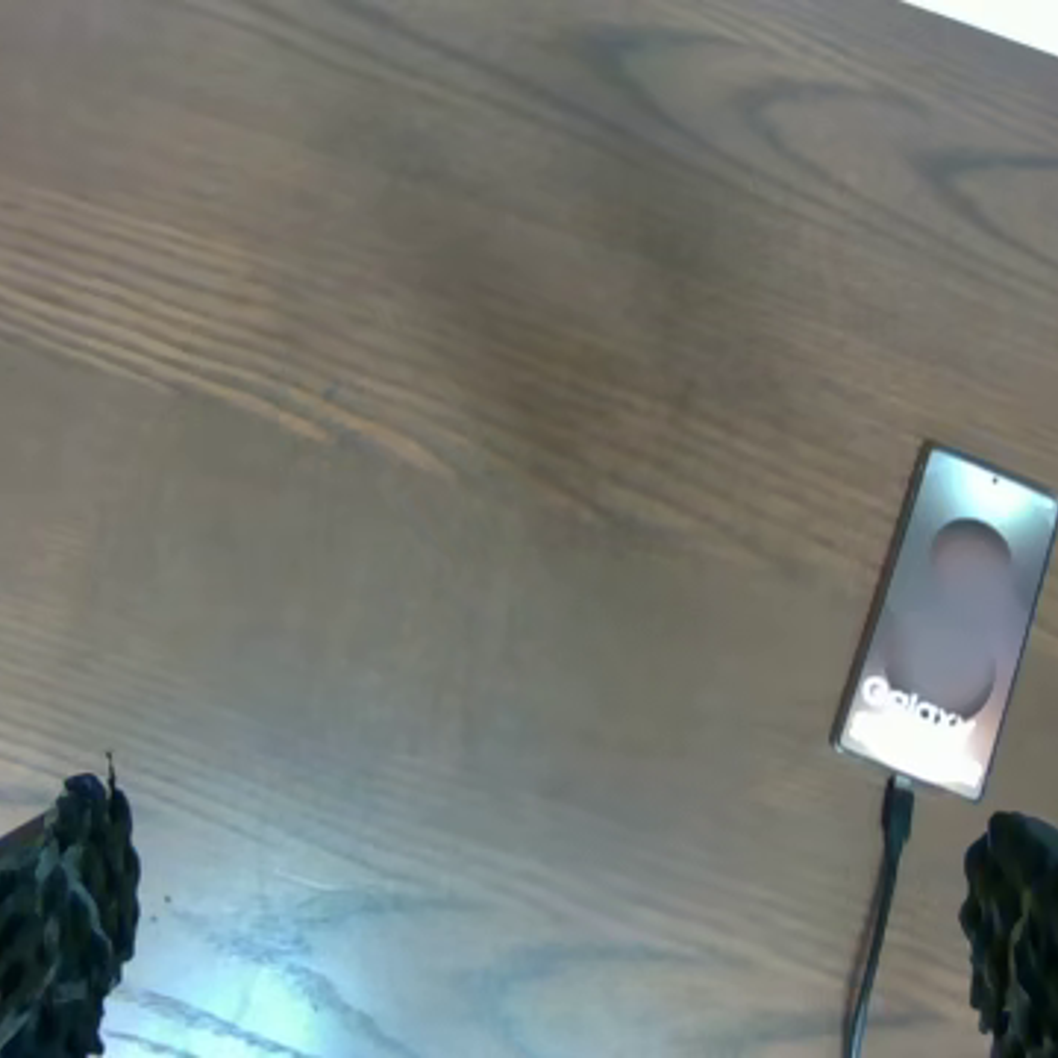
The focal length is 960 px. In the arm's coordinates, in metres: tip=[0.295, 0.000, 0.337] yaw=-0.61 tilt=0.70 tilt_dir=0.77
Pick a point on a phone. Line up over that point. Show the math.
Phone: at (968, 553)
Spot straight below the gripper: (442, 776)
Offset right in the picture ~ 0.255 m
Offset up in the picture ~ 0.110 m
Picture right, in the arm's axes = (cos(yaw), sin(yaw)) = (cos(-0.61), sin(-0.61)) = (0.820, -0.573)
Picture up, in the arm's axes = (-sin(yaw), cos(yaw)) = (0.573, 0.820)
Move = offset right * picture right + offset up * picture up = 0.255 * (0.820, -0.573) + 0.110 * (0.573, 0.820) = (0.272, -0.056) m
Target = tip + move = (0.295, 0.000) + (0.272, -0.056) = (0.567, -0.056) m
Distance to move = sqrt(0.272**2 + (-0.056)**2) = 0.278 m
Lined up to begin with (within 0.02 m)? 0.278 >= 0.02, so no
